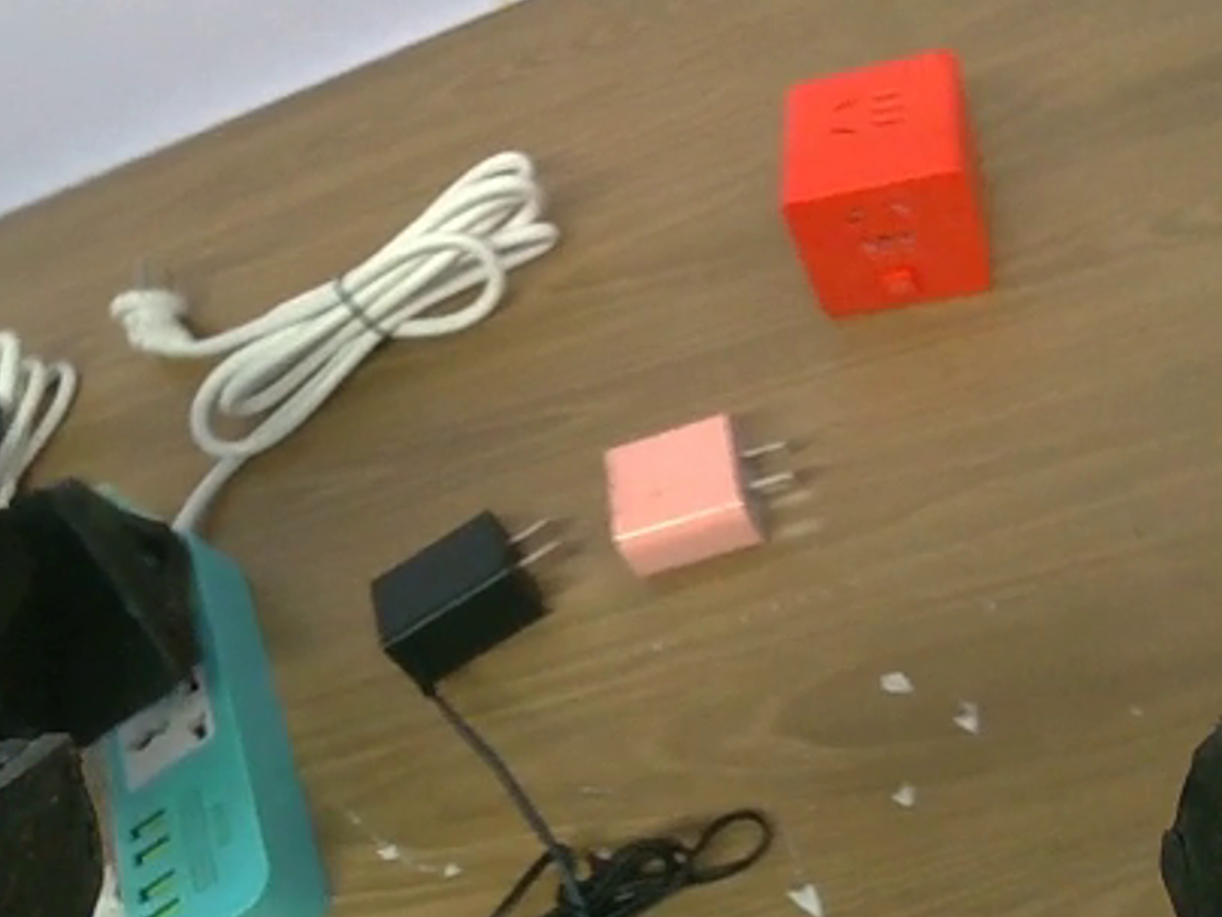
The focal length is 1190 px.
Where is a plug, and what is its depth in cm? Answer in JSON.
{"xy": [455, 597], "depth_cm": 37.1}
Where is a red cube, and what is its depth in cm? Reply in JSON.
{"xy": [878, 164], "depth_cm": 37.1}
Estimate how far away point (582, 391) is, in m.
0.445
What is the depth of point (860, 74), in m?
0.400
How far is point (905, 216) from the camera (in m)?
0.376
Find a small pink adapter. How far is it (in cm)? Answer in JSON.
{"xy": [682, 491], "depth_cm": 36.7}
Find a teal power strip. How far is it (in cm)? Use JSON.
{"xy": [219, 870], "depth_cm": 34.5}
